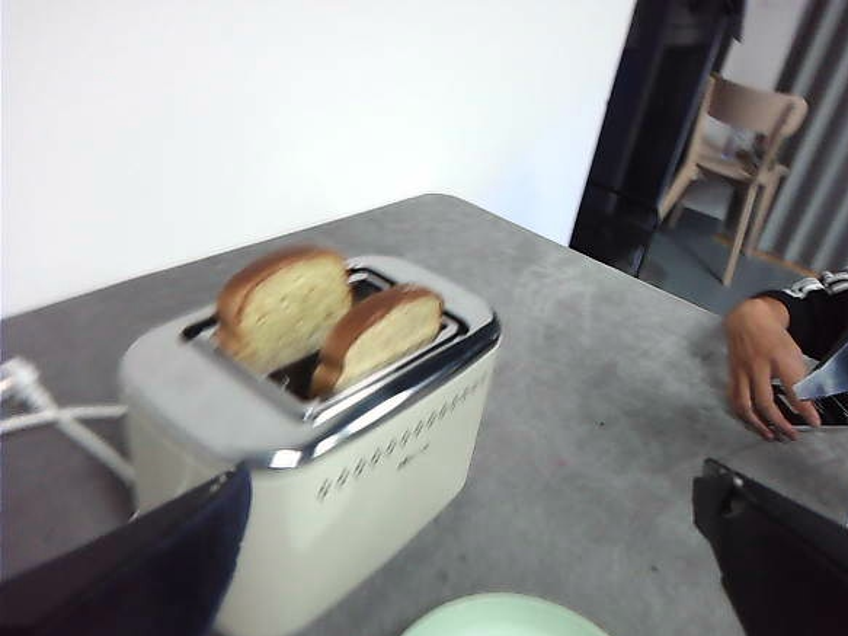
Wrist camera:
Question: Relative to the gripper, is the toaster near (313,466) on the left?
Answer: Yes.

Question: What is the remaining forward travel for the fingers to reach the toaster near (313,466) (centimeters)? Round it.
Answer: 20 cm more.

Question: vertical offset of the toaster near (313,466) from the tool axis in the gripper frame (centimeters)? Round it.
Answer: It's 12 cm down.

